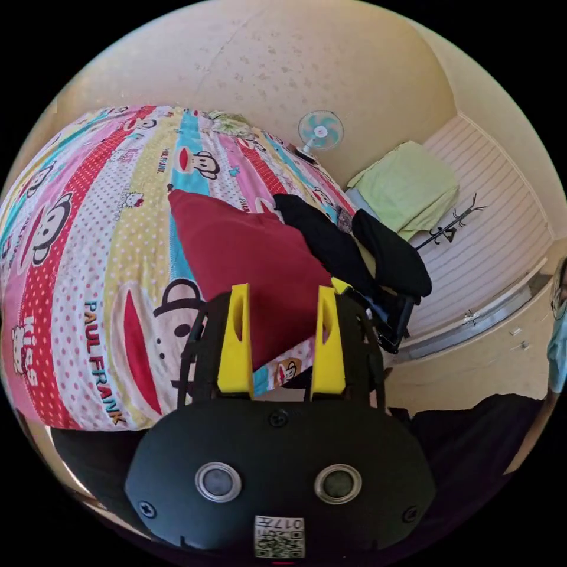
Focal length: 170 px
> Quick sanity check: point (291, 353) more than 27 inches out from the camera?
Nope
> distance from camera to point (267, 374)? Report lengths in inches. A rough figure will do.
10 inches
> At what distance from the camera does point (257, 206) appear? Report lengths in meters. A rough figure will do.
0.47 meters
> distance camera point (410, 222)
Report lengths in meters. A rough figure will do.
1.60 meters
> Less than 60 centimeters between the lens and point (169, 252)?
Yep
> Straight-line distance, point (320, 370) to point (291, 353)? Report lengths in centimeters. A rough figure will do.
24 centimeters
